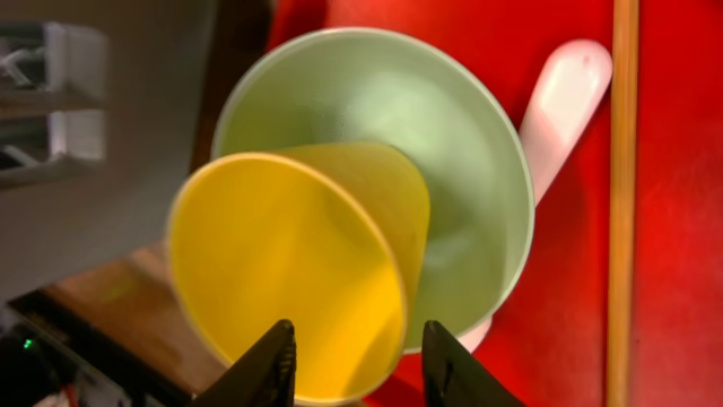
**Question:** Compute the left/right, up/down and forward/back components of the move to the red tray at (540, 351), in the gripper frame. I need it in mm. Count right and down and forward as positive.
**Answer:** (86, 64, 57)

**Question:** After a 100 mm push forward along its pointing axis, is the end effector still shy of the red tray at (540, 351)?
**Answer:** Nope.

